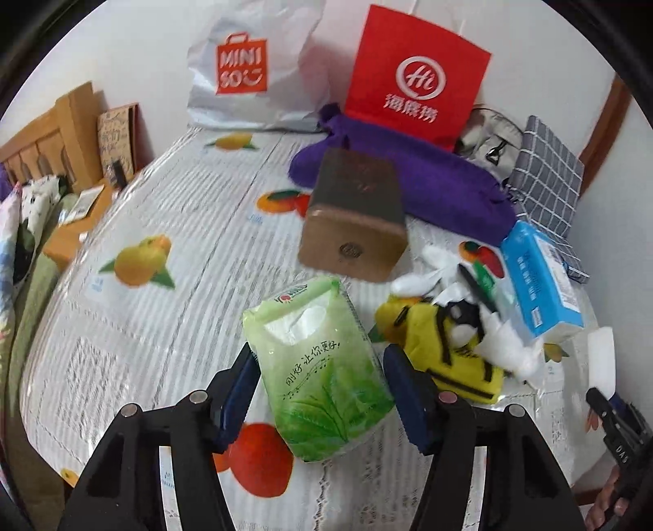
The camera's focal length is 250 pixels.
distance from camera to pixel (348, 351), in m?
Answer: 0.100 m
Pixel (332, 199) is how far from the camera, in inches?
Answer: 7.1 in
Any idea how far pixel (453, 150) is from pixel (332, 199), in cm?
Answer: 39.8 cm
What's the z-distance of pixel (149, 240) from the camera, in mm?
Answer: 204 mm
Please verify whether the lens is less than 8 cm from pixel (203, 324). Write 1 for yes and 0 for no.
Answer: 0
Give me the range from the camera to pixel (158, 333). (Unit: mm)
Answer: 159 mm
